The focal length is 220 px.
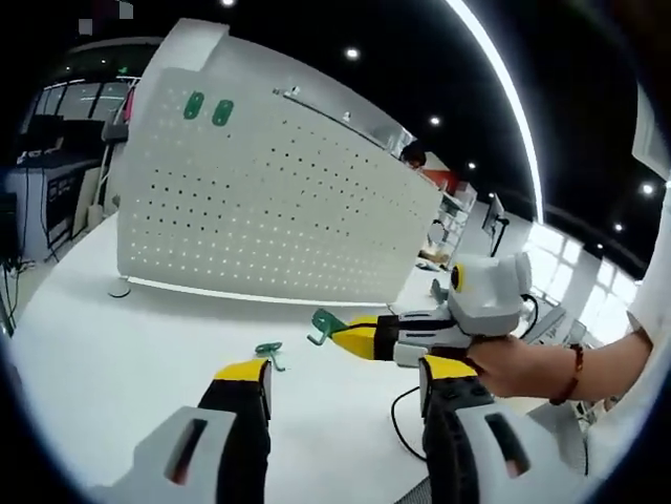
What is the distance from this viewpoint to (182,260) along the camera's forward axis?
0.313m

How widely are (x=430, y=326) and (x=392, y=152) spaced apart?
9.622 feet

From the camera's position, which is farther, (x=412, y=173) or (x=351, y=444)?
(x=412, y=173)

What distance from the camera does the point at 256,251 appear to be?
38.0cm

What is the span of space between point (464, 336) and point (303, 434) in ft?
0.672

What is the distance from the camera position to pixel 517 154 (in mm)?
2547

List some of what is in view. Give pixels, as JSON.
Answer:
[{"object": "white table", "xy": [126, 347]}]

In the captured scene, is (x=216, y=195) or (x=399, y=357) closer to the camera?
(x=399, y=357)

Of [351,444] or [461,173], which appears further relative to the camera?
[461,173]

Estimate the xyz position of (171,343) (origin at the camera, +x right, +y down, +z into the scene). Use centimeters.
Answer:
(-23.3, 11.9, 22.1)

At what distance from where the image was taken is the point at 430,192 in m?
0.544

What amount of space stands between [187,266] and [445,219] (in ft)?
13.625

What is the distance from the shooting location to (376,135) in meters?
2.859

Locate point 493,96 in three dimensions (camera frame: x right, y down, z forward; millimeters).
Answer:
(1931, -2037, 1726)

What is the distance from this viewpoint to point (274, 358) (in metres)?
0.296

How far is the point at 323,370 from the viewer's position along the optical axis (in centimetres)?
31.5

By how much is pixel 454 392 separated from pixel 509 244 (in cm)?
594.2

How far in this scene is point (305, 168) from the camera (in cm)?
36.0
